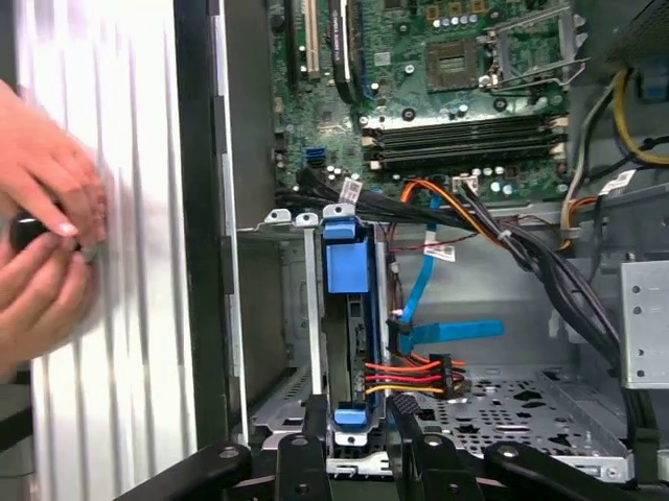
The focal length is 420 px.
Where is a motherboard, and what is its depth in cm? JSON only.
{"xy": [395, 91], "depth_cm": 35.6}
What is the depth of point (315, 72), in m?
0.36
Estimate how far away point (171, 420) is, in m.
0.42
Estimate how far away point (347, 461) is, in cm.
21.2
